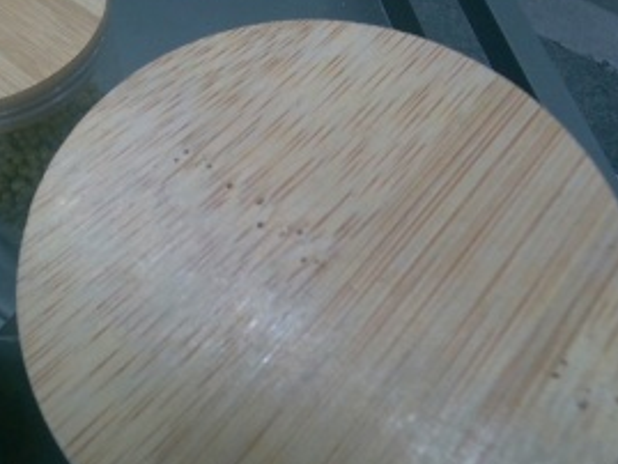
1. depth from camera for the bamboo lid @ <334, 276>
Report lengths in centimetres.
6.5
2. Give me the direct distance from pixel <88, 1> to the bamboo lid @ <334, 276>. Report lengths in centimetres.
10.9
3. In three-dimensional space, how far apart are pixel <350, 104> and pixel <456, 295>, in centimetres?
3.1
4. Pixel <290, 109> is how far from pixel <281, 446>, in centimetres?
4.6
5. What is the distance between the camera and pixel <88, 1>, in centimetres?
12.6
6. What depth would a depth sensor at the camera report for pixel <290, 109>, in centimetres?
7.3
